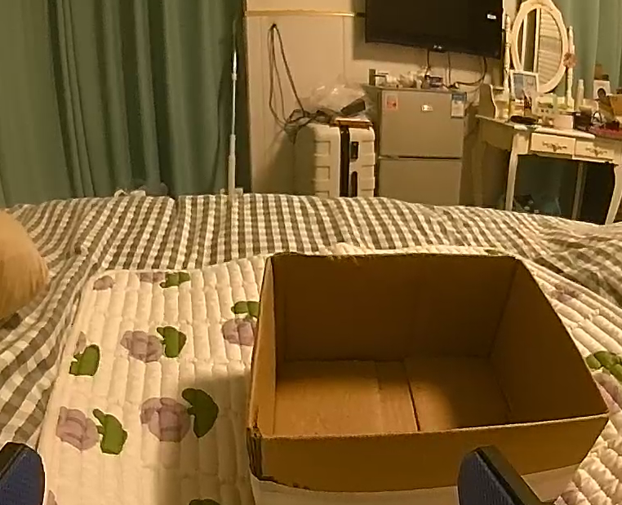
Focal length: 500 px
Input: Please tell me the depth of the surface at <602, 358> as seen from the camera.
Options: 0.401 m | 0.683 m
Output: 0.401 m
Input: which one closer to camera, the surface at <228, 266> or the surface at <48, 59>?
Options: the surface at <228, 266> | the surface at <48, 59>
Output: the surface at <228, 266>
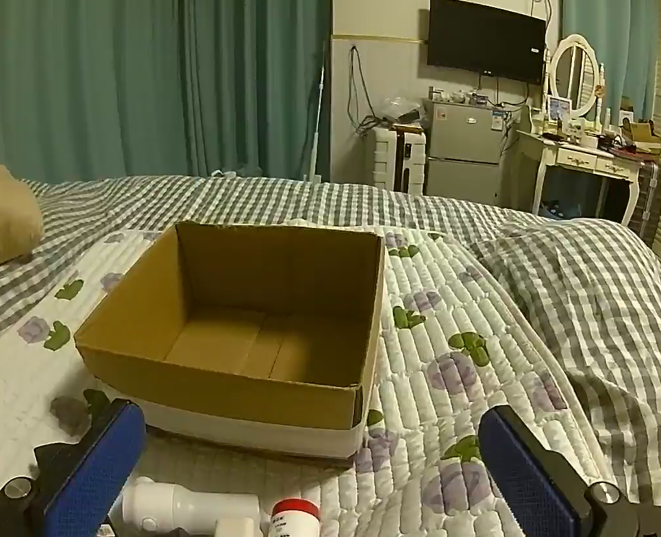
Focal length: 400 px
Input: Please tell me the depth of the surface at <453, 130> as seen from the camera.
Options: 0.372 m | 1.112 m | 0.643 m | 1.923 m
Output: 1.923 m
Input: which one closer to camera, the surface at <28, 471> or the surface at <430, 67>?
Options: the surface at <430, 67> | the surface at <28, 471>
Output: the surface at <28, 471>
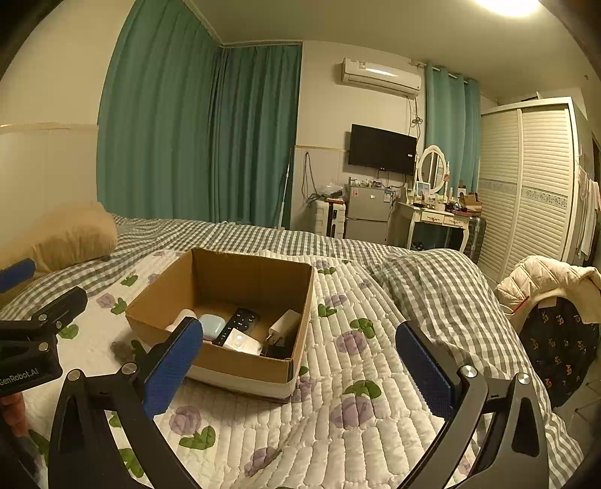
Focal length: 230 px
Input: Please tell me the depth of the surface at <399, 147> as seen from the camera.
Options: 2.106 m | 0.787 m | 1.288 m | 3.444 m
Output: 2.106 m
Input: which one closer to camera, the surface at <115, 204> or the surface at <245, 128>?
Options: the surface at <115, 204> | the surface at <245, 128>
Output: the surface at <115, 204>
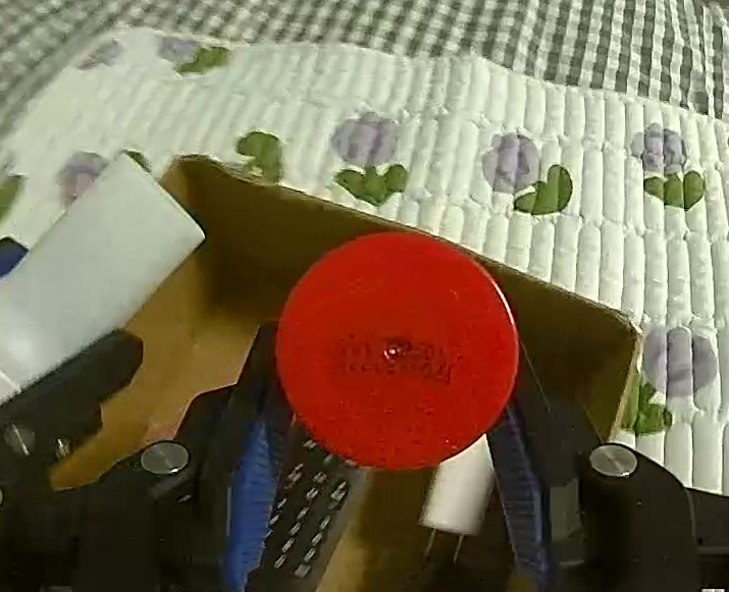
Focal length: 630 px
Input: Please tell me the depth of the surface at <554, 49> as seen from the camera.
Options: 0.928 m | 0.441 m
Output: 0.441 m
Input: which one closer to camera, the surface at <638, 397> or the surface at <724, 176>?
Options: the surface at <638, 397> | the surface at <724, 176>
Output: the surface at <638, 397>
